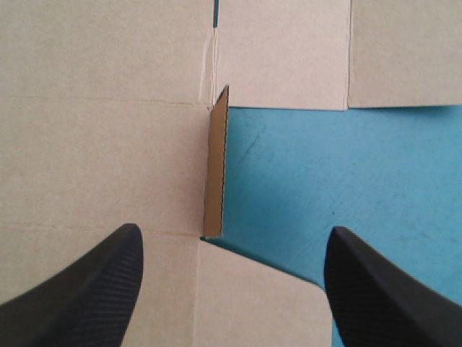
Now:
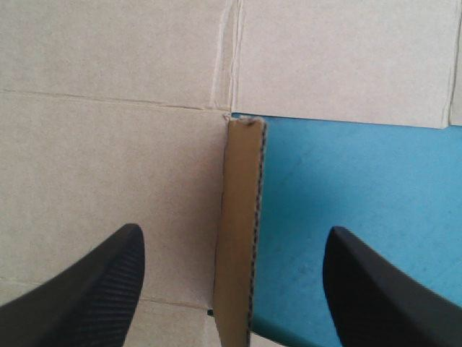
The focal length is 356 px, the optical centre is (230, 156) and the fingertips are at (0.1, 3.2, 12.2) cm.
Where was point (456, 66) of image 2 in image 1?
[349, 71]
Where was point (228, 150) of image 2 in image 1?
[211, 129]
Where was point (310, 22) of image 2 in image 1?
[260, 47]
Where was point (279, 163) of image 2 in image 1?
[245, 137]
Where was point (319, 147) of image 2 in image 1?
[270, 126]
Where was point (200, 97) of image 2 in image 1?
[191, 96]
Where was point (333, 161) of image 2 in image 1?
[279, 135]
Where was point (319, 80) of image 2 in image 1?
[267, 83]
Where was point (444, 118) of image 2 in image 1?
[344, 104]
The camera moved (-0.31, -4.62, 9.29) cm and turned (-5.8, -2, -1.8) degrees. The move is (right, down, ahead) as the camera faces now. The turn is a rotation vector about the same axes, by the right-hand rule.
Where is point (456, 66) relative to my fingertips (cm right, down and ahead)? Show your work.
In image 1: (349, 71)
Lens distortion: small
Without the rotation = (349, 71) rotated by (5.8, 2, 1.8) degrees = (370, 35)
Parallax in x = 370 - 456 = -86 px
Pixels from centre = 370 - 230 = 140 px
Depth = (focal length × move right - pixels from centre × move ahead) / parallax = (356 × (-0.31) - 140 × 9.29) / (-86) = (-110.36 - 1300.6) / (-86) = -1410.96 / (-86) = 16.4 cm
Right of the camera = (x - centre x) × depth / focal length = (456 - 230) × 16.4 / 356 = 10.4 cm
Down from the camera = (y - centre y) × depth / focal length = (66 - 156) × 16.4 / 356 = -4.1 cm
Offset = (right, down, depth) - fingertips = (10.4, -4.1, 16.4) - (0.1, 3.2, 12.2) = (10.3, -7.3, 4.2) cm
Would the fingertips close on that exact spot? no
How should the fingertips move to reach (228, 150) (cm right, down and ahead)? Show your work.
In image 1: (211, 129)
Lens distortion: small
Without the rotation = (211, 129) rotated by (5.8, 2, 1.8) degrees = (225, 92)
Parallax in y = 92 - 150 = -58 px
Pixels from centre = 92 - 156 = -64 px
Depth = (focal length × move down - pixels from centre × move ahead) / parallax = (356 × (-4.62) - (-64) × 9.29) / (-58) = (-1644.72 - (-594.56)) / (-58) = -1050.16 / (-58) = 18.1 cm
Right of the camera = (x - centre x) × depth / focal length = (228 - 230) × 18.1 / 356 = -0.1 cm
Down from the camera = (y - centre y) × depth / focal length = (150 - 156) × 18.1 / 356 = -0.3 cm
Offset = (right, down, depth) - fingertips = (-0.1, -0.3, 18.1) - (0.1, 3.2, 12.2) = (-0.2, -3.5, 5.9) cm
Would the fingertips close on that exact spot? no
